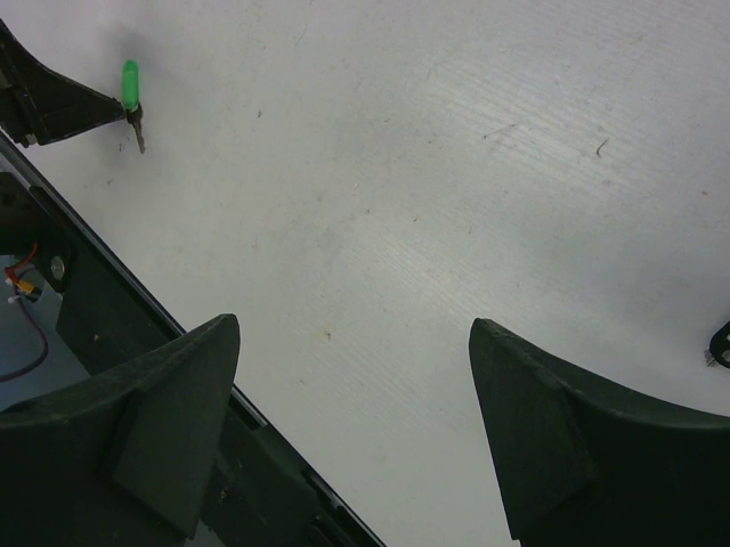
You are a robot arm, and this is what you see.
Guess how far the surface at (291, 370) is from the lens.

37.6 centimeters

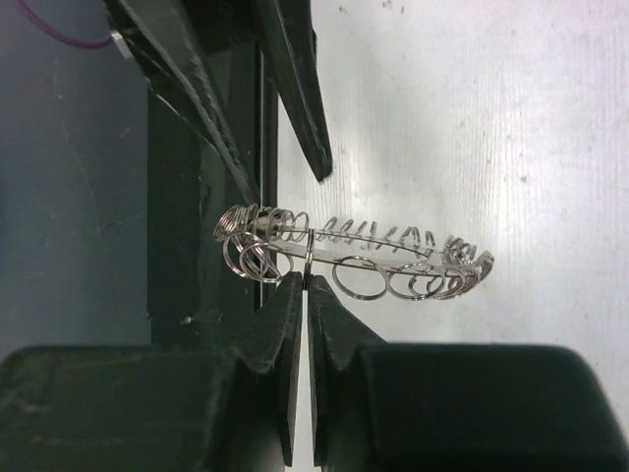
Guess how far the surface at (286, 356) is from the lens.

8.2 centimeters

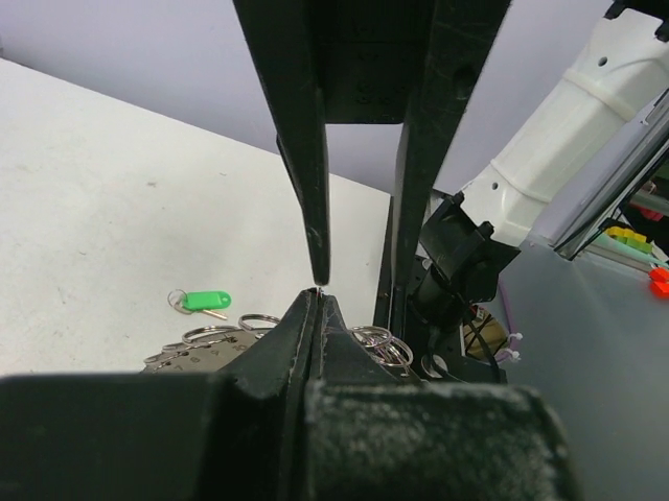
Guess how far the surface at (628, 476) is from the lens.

40.8 centimeters

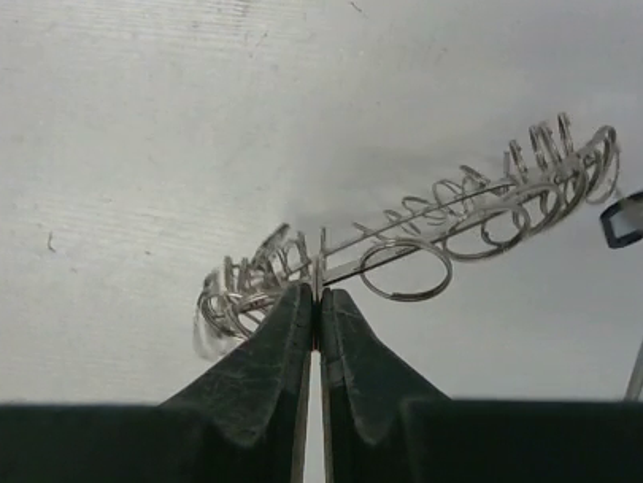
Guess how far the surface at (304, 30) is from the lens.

29.6 centimeters

